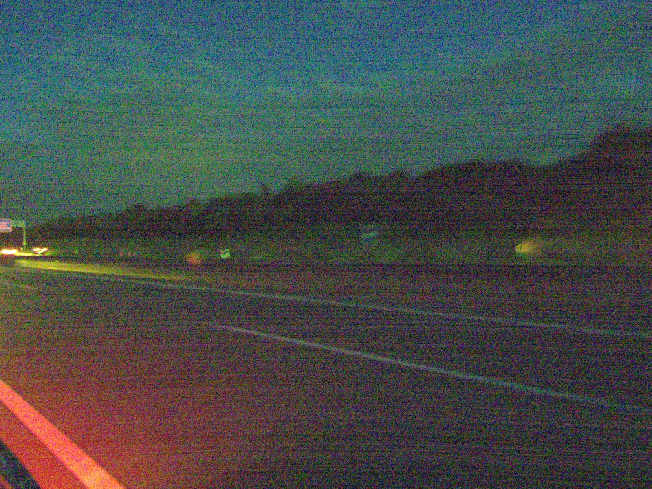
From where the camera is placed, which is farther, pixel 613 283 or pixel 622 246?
pixel 622 246

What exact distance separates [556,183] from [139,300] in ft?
106

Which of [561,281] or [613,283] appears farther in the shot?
[561,281]

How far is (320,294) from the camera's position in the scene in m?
12.4

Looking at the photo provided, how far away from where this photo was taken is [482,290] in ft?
31.7

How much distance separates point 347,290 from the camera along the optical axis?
1207cm

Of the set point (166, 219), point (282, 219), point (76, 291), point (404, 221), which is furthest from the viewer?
point (166, 219)

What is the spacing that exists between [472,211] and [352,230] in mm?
12606

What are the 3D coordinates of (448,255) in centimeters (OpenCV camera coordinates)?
(893, 76, 3005)

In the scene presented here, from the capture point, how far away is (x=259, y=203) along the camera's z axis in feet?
175

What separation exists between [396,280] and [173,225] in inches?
2382

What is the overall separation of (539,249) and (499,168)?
32.2ft

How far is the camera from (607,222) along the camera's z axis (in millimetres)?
27367

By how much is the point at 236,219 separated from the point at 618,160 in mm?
42138

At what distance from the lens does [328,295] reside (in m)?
11.8

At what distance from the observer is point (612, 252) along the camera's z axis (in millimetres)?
24754

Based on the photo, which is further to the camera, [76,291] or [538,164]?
[538,164]

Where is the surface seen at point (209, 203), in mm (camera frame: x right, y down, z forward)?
(-18534, -6338, 63876)

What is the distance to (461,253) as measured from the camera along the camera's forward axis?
2986 cm

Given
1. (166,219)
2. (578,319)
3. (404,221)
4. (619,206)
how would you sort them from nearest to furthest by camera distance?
(578,319), (619,206), (404,221), (166,219)

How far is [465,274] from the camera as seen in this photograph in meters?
9.92

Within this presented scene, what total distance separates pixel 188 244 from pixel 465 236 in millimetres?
41398

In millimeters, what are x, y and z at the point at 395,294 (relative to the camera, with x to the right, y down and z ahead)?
(1858, 1315, 11034)
